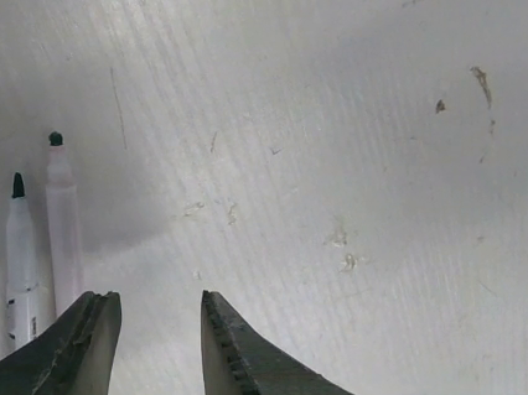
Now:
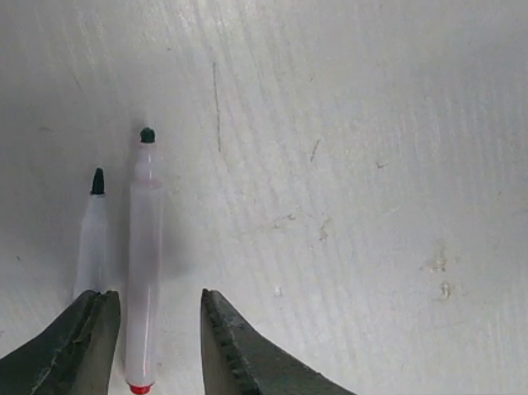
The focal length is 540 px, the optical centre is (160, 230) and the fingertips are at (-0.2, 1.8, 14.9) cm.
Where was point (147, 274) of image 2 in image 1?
[70, 269]
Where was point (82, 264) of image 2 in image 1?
[11, 264]
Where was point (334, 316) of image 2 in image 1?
[251, 294]
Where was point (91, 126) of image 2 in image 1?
[3, 135]
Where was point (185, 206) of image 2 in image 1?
[99, 202]
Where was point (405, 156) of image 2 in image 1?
[296, 141]
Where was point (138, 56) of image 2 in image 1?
[40, 67]
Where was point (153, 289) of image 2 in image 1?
[77, 282]
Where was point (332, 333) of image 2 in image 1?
[252, 311]
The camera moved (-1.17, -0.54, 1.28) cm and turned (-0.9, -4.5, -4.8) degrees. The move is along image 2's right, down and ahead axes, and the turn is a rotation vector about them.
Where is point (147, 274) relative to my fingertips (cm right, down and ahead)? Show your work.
Match in image 1: (70, 269)
Lens distortion: small
Corrected for the turn = (70, 269) rotated by (0.9, 4.5, 4.8) degrees = (111, 254)
Parallax in x = 111 - 147 = -36 px
Pixels from centre = 111 - 160 = -49 px
Depth = (focal length * move right - pixels from centre * move ahead) / parallax = (540 * (-1.17) - (-49) * 1.28) / (-36) = (-631.8 - (-62.72)) / (-36) = -569.08 / (-36) = 15.8 cm
Right of the camera = (x - centre x) * depth / focal length = (147 - 160) * 15.8 / 540 = -0.4 cm
Down from the camera = (y - centre y) * depth / focal length = (274 - 230) * 15.8 / 540 = 1.3 cm
From the fingertips = (right, down, depth) - fingertips = (-0.4, 1.3, 15.8) - (-0.2, 1.8, 14.9) = (-0.2, -0.5, 0.9) cm
Between the fingers? maybe
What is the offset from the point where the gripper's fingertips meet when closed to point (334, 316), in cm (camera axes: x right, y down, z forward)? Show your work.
Match in image 1: (251, 294)
Lens distortion: small
Corrected for the turn = (251, 294) rotated by (0.9, 4.5, 4.8) degrees = (290, 296)
Parallax in x = 290 - 334 = -44 px
Pixels from centre = 290 - 160 = 130 px
Depth = (focal length * move right - pixels from centre * move ahead) / parallax = (540 * (-1.17) - 130 * 1.28) / (-44) = (-631.8 - 166.4) / (-44) = -798.2 / (-44) = 18.1 cm
Right of the camera = (x - centre x) * depth / focal length = (334 - 160) * 18.1 / 540 = 5.8 cm
Down from the camera = (y - centre y) * depth / focal length = (316 - 230) * 18.1 / 540 = 2.9 cm
From the fingertips = (right, down, depth) - fingertips = (5.8, 2.9, 18.1) - (-0.2, 1.8, 14.9) = (6.0, 1.1, 3.2) cm
Between the fingers? no
